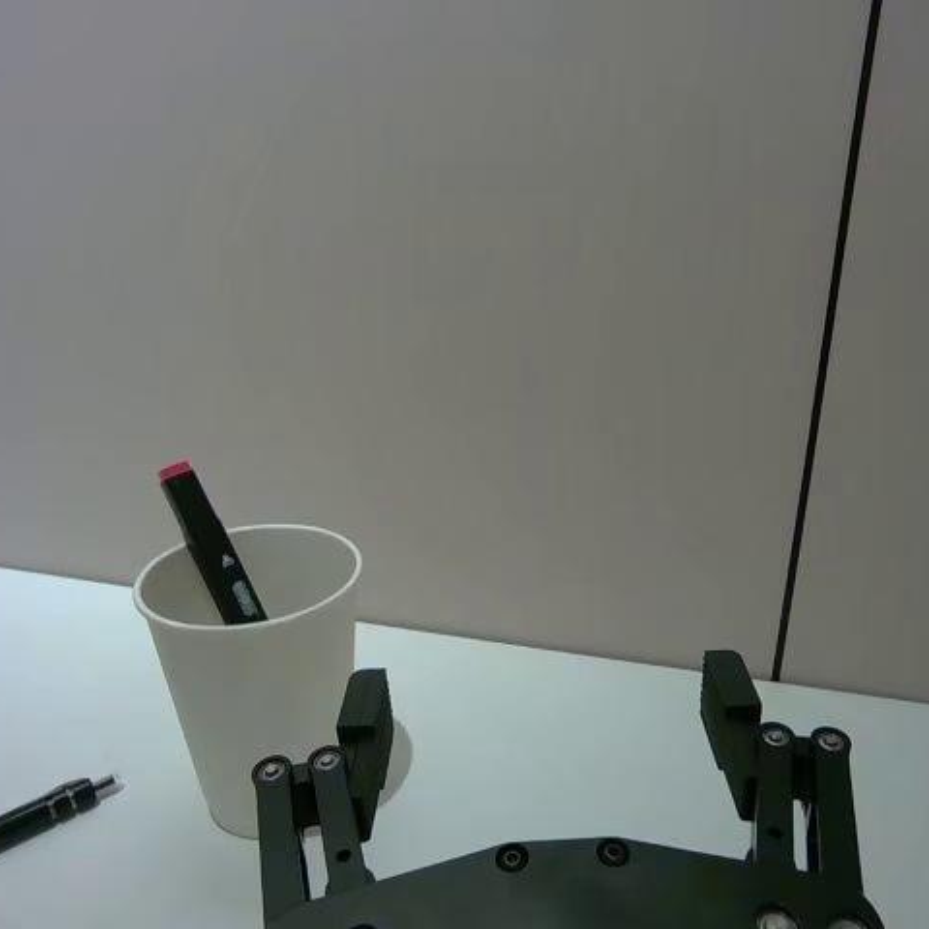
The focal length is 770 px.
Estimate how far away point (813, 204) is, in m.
0.342
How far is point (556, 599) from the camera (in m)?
0.452
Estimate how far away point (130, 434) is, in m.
0.483
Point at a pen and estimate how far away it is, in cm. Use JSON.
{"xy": [82, 794], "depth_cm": 33.8}
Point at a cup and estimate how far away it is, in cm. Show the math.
Position in the image: (254, 688)
Opposite edges: (175, 705), (352, 643)
Apparent span = √((352 − 175)² + (705 − 643)²) = 188 px
Actual span ≈ 7.2 cm
Depth = focal length × actual span / apparent span = 770 × 7.2 / 188 = 29.5 cm
